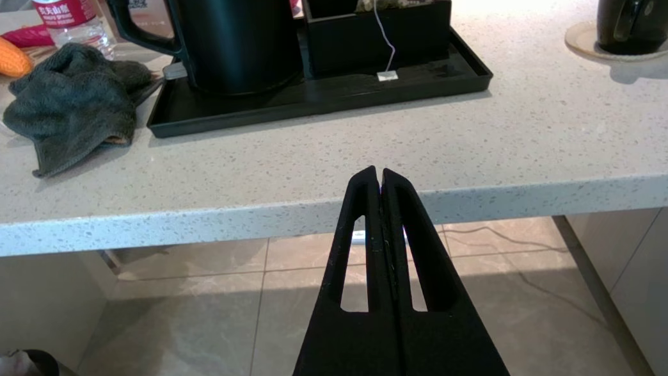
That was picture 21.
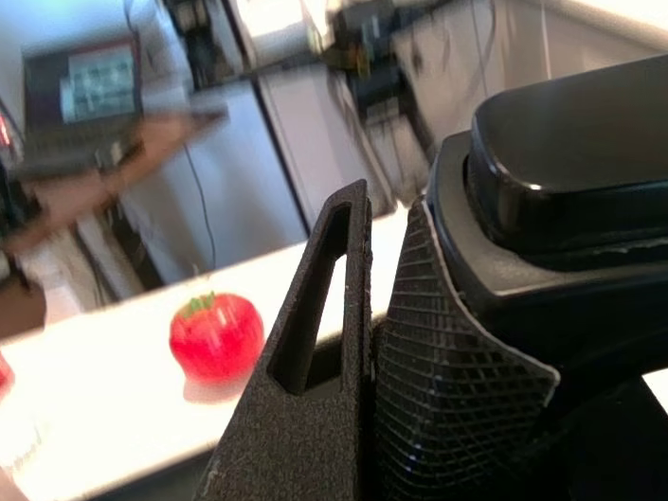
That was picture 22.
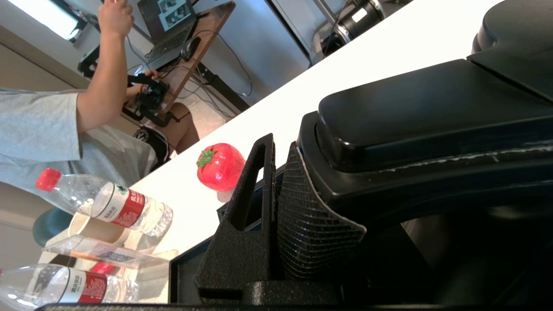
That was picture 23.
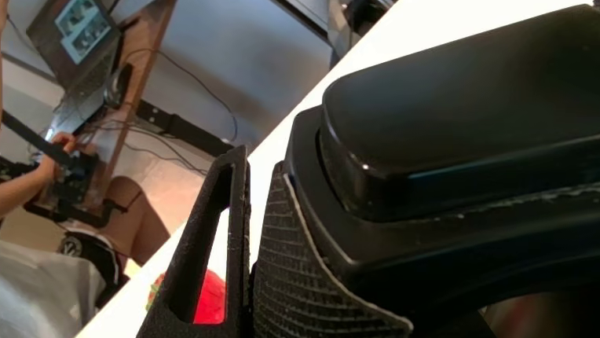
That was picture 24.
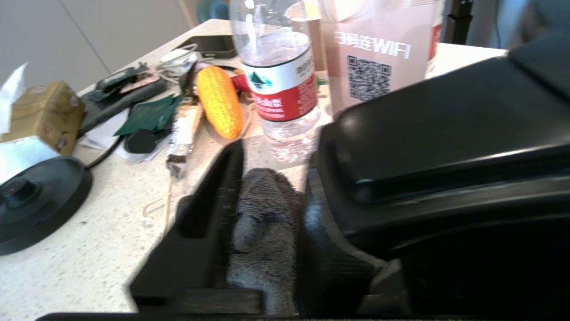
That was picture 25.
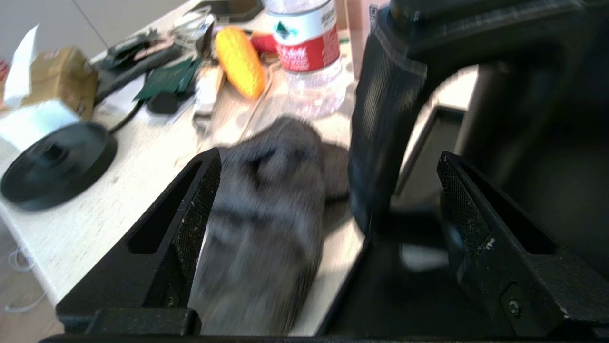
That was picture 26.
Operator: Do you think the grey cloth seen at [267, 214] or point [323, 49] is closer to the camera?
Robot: The grey cloth seen at [267, 214] is nearer.
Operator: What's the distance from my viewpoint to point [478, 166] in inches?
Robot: About 4.9 inches from the camera.
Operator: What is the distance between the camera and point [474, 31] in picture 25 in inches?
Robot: About 54.2 inches.
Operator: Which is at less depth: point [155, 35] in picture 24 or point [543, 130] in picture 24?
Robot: Looks like point [543, 130] in picture 24.
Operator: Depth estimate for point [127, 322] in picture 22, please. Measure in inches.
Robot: 24.3 inches.
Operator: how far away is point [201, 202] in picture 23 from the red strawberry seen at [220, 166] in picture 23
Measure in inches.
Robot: It comes to 4.1 inches.
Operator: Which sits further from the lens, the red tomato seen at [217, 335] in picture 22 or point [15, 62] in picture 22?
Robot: Point [15, 62] in picture 22 is further away.
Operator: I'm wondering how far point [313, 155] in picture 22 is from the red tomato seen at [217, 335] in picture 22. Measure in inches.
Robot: Roughly 56.2 inches.
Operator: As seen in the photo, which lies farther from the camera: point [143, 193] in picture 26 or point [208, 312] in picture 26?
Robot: It's point [143, 193] in picture 26.
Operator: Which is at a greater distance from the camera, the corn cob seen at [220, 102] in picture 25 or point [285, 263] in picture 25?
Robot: The corn cob seen at [220, 102] in picture 25 is deeper.
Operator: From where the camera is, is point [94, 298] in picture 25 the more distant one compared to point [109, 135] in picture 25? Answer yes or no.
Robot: no
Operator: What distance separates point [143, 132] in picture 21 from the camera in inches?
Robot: It's roughly 17.6 inches from the lens.
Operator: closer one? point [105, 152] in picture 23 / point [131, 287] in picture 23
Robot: Point [131, 287] in picture 23 is nearer the lens.
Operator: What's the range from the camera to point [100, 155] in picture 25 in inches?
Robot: 15.5 inches, roughly.
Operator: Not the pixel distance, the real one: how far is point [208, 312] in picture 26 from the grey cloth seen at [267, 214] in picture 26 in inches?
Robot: 3.3 inches
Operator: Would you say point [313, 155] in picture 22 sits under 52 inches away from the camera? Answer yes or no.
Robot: no
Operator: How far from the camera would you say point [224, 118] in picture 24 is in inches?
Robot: I'd estimate 73.3 inches.
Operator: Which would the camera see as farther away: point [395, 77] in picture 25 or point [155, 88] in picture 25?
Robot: Probably point [155, 88] in picture 25.
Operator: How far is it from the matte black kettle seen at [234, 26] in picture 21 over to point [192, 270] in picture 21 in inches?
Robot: Straight line: 43.0 inches.
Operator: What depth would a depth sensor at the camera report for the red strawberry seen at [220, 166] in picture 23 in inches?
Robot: The camera is 17.0 inches from the red strawberry seen at [220, 166] in picture 23.
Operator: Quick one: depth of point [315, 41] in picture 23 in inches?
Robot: Depth: 63.7 inches.
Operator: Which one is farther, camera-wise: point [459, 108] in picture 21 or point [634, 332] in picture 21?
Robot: Point [634, 332] in picture 21, it's more distant.
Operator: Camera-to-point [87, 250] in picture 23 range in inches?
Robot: Maybe 16.0 inches.
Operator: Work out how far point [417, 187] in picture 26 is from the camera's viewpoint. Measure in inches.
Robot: About 10.3 inches.
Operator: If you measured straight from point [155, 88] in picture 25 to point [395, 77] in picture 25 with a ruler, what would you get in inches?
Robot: About 16.2 inches.
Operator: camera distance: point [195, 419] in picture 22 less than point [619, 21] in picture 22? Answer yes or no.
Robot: yes
